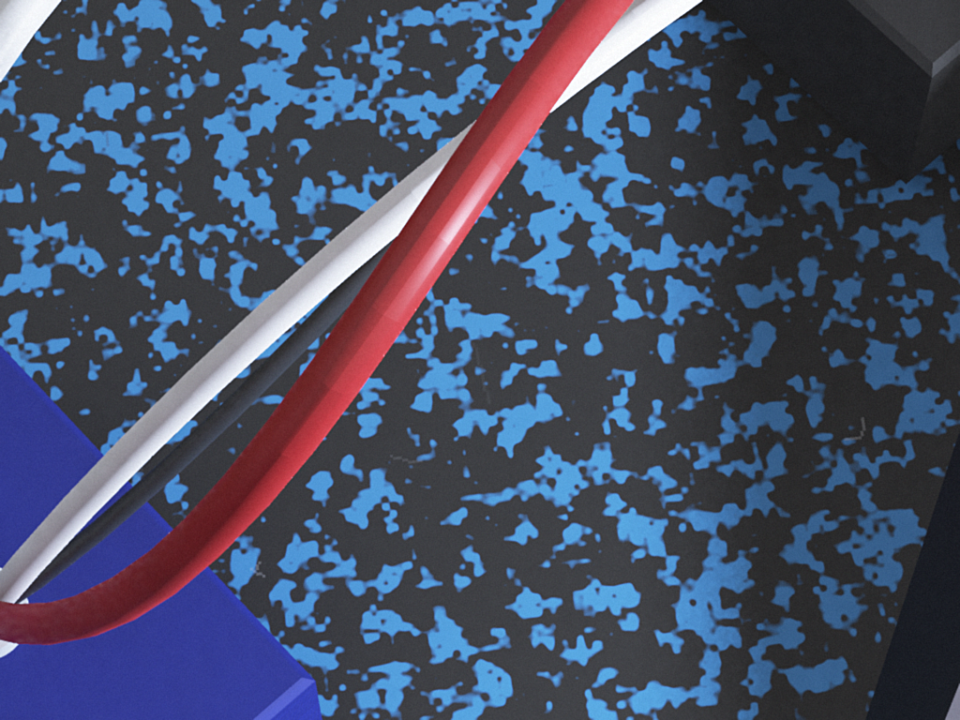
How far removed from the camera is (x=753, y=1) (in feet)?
2.80

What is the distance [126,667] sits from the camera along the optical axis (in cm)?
74.2

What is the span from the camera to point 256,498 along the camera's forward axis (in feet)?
1.65

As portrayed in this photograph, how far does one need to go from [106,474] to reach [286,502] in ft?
0.59

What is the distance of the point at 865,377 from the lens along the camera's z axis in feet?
2.74

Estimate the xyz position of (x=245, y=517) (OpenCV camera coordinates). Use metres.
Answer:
(-0.035, 0.024, 0.509)

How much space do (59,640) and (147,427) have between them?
45 millimetres

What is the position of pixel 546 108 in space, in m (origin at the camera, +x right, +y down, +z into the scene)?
(0.009, -0.036, 0.487)

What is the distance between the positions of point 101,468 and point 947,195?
0.29 m

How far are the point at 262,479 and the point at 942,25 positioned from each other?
0.35 m

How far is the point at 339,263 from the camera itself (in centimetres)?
58.0

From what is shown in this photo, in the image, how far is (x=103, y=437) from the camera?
0.83m

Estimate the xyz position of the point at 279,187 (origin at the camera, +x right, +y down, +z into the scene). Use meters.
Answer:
(-0.051, -0.044, 0.857)

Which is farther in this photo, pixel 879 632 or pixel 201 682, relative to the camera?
pixel 879 632

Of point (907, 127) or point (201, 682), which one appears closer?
point (201, 682)

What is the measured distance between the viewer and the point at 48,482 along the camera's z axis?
0.76 m

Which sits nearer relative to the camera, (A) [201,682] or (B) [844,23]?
(A) [201,682]

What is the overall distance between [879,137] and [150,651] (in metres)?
0.23

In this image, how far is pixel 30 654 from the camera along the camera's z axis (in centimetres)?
74.3

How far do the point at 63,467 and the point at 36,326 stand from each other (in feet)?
0.30

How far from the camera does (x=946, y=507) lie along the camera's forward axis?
1.122ft
